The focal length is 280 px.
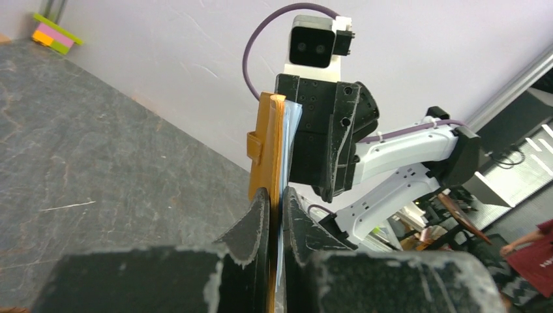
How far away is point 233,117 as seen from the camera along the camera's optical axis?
0.78m

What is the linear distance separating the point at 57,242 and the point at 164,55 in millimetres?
501

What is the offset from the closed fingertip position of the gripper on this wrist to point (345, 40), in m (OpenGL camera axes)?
(0.064, 0.131, -0.121)

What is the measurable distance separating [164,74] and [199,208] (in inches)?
14.82

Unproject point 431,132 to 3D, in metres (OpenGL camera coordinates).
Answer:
(0.234, 0.038, -0.436)

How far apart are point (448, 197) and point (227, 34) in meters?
3.60

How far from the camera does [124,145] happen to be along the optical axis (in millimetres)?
566

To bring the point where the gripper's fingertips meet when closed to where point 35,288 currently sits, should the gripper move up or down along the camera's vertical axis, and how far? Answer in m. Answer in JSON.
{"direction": "down", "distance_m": 0.126}

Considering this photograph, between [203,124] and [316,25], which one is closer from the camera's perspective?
[316,25]

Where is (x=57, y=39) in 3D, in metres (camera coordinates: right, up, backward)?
(-0.511, 0.270, -0.638)

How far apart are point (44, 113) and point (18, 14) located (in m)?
0.27

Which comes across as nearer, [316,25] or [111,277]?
[111,277]

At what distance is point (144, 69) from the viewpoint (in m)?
0.71

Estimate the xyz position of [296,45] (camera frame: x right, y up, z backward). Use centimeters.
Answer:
(1.5, 10.7, -27.0)

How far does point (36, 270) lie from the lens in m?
0.32

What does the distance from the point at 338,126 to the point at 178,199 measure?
41.1cm

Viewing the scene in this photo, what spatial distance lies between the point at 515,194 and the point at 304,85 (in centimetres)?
399.5

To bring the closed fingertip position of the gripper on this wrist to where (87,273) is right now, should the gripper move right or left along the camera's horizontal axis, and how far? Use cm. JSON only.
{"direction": "left", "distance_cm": 2.1}

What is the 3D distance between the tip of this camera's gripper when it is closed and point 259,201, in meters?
0.03

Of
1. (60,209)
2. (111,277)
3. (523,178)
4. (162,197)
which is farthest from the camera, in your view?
(523,178)

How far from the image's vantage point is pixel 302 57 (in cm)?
27.8

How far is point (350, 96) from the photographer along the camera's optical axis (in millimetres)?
255

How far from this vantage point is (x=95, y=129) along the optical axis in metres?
0.54

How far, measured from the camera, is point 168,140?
0.67 m

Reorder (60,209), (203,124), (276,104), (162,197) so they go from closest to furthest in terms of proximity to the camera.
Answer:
(276,104)
(60,209)
(162,197)
(203,124)

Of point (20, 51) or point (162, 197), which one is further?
point (20, 51)

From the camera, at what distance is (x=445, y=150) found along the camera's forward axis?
443mm
